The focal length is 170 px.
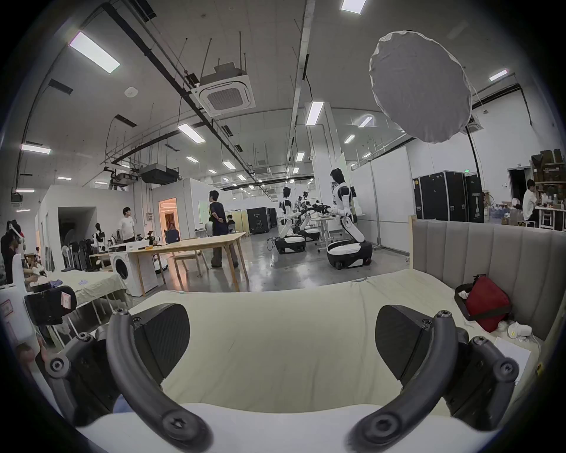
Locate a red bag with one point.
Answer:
(487,303)

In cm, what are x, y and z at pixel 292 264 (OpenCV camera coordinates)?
(18.2, 70.0, 304.9)

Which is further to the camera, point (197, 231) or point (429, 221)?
point (197, 231)

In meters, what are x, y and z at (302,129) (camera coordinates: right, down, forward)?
(0.813, -4.166, 6.379)

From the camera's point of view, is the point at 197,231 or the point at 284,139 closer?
the point at 197,231

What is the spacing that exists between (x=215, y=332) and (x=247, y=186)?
7620 mm

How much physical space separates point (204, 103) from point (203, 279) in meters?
3.281

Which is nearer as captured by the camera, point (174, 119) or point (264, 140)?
point (174, 119)

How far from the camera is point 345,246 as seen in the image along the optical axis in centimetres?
237.4

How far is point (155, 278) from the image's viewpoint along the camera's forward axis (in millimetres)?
2273

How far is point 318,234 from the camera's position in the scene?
473.1cm

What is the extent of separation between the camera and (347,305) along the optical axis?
0.729 m

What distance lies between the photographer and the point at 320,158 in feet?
18.282

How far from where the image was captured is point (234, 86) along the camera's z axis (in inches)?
83.72

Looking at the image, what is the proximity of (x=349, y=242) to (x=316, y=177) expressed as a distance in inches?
150.35

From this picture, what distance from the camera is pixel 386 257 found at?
2414 mm

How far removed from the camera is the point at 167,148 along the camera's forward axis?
20.358 ft

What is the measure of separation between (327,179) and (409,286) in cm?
530.3
